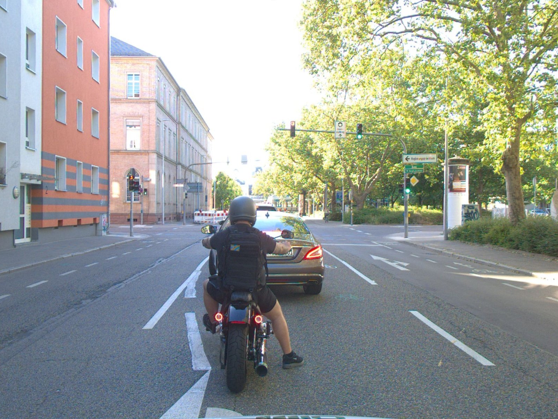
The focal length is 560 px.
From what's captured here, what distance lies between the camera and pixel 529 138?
71.7 feet

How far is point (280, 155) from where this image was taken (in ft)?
252

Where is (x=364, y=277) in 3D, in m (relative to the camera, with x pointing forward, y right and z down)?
(12.57, 1.89, 1.44)

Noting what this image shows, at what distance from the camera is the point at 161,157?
166ft

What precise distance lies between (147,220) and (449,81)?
30127 millimetres

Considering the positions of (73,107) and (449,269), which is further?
(73,107)

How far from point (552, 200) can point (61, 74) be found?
19.5 meters

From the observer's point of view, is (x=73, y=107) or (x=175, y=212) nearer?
(x=73, y=107)

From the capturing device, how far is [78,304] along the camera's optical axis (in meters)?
9.05

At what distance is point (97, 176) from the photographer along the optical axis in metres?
29.3

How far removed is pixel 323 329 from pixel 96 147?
2411 cm

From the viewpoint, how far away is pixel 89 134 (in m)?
27.5

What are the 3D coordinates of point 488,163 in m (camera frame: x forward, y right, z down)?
(21.94, 8.11, -1.70)

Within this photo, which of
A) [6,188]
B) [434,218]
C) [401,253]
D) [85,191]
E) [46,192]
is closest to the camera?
[6,188]

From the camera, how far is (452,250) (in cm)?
2088

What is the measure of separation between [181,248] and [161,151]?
30904 millimetres

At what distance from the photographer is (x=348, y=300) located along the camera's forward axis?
9.43 m

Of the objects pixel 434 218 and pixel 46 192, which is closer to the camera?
pixel 46 192

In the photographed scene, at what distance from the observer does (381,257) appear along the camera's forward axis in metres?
18.0

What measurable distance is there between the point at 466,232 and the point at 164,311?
1879cm

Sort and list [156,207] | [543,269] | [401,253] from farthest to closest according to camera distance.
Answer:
[156,207], [401,253], [543,269]

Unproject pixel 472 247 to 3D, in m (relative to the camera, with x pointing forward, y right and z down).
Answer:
(21.74, 7.42, 1.40)

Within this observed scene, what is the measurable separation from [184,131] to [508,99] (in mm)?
48854
